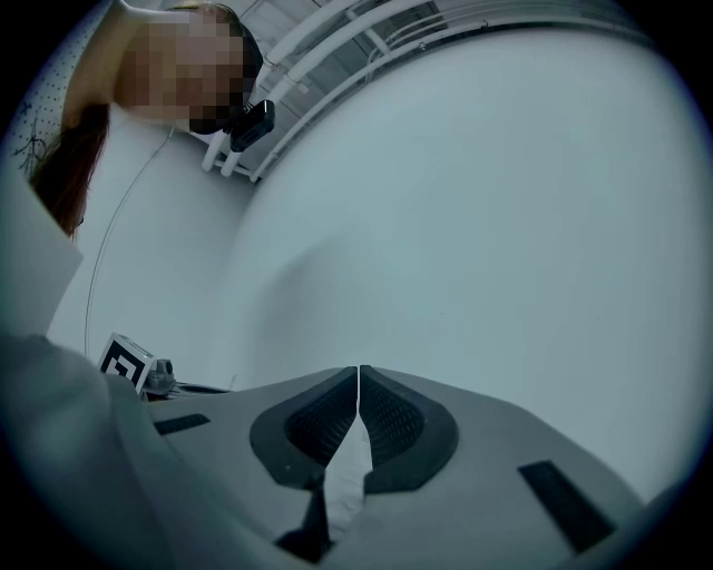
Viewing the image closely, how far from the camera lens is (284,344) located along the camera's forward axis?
27.8cm

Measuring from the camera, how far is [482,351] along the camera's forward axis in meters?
0.112

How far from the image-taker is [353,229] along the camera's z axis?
252 millimetres

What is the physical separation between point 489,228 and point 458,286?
66 mm

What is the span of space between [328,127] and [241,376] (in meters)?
1.031

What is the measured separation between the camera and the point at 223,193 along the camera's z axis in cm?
106.9

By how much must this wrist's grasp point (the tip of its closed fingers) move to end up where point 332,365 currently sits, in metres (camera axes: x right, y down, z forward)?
(-0.024, 0.051, 0.092)

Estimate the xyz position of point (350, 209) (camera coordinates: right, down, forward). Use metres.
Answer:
(-0.012, -0.126, 0.275)

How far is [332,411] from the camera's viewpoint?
0.071 meters

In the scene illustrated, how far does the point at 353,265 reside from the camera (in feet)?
0.747

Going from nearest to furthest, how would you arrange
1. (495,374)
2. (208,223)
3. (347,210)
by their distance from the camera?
(495,374) < (347,210) < (208,223)

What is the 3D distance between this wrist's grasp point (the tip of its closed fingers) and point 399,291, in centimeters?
9.7

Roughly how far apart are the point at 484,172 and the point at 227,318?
833mm

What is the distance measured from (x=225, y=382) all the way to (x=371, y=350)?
603 millimetres

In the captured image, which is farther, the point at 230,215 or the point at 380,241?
the point at 230,215

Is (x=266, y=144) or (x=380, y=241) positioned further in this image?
(x=266, y=144)

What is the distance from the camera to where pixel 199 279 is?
0.827 meters

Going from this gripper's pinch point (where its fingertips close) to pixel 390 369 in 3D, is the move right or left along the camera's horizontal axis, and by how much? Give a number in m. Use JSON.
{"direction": "right", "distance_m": 0.040}

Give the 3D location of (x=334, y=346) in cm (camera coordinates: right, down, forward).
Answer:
(-2.9, 8.2, 20.7)

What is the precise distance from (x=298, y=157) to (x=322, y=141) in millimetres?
221

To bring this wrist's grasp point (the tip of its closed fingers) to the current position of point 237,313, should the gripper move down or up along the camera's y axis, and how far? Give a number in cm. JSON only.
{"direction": "down", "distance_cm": 5.0}

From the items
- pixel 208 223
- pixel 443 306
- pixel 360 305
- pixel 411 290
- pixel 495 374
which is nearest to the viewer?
pixel 495 374

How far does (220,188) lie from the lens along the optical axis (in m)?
1.049

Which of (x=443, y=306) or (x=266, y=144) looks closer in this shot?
(x=443, y=306)

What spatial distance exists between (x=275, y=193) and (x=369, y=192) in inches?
24.80

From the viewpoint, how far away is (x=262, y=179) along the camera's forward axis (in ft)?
3.998

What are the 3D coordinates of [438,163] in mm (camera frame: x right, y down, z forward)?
(112, -167, 191)
